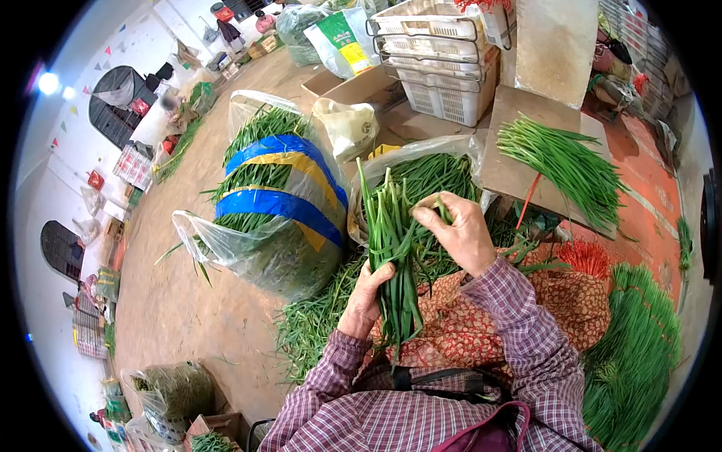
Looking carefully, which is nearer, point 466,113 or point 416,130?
point 466,113

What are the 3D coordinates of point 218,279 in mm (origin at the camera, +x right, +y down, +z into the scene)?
(-916, 319, 1193)

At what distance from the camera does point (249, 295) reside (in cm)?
104.5

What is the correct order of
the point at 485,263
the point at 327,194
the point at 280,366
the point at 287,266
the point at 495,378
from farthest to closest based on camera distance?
the point at 280,366 → the point at 327,194 → the point at 287,266 → the point at 495,378 → the point at 485,263

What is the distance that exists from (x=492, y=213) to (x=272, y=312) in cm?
102.9

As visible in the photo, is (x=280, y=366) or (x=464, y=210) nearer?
(x=464, y=210)

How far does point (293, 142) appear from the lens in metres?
0.581

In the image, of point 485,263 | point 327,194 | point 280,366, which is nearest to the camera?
point 485,263

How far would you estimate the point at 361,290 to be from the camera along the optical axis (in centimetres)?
34.1

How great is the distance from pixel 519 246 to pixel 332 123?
2.972 ft

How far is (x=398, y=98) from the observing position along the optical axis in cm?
117.0

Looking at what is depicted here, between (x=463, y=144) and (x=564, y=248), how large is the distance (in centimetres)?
57.2

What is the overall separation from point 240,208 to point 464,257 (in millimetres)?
515

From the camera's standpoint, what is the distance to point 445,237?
0.268m

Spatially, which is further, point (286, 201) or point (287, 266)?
point (287, 266)

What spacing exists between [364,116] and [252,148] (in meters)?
0.509

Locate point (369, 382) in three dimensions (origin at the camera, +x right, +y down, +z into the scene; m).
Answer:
(0.005, 0.302, 0.379)

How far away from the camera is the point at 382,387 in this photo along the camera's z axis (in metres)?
0.359

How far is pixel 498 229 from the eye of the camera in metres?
0.761

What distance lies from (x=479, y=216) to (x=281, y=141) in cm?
52.2

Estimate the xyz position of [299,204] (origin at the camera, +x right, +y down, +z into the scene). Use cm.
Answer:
(-16.8, -5.7, 56.0)

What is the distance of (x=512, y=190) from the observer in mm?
456

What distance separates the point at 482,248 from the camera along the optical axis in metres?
0.246
